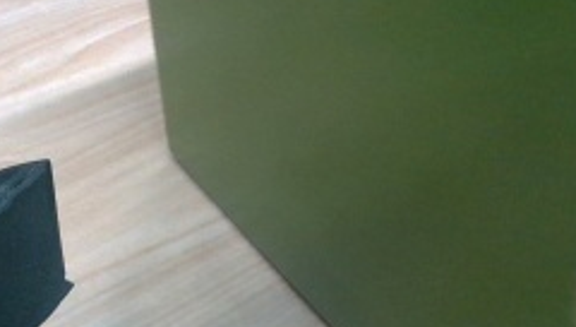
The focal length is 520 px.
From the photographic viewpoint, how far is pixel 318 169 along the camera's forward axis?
0.127m

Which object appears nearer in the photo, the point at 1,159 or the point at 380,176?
the point at 380,176

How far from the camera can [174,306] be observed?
16.2 centimetres

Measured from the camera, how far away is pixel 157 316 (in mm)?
160

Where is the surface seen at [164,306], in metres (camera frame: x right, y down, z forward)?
(-0.039, 0.045, 0.162)

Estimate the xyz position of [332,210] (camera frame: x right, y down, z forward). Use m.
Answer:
(0.011, 0.012, 0.129)

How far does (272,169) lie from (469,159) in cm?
6.5

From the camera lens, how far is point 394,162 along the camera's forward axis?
104 mm

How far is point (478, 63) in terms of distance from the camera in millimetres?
80

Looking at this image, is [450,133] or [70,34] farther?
[70,34]

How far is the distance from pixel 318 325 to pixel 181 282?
4.6 cm

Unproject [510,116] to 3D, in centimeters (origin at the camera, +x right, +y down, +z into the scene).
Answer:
(3.3, -0.7, 8.0)

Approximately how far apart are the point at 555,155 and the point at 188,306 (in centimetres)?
12.0

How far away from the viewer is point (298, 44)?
112 mm

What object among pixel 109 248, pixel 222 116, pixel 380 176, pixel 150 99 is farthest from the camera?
pixel 150 99

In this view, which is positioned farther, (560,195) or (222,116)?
(222,116)

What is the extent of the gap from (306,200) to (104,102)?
132 mm

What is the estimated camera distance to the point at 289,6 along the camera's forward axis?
10.9 cm

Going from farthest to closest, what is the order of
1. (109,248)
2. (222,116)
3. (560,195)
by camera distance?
(109,248) > (222,116) > (560,195)

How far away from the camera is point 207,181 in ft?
0.604

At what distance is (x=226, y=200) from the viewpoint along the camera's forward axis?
0.179m

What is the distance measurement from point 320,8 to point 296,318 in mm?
100
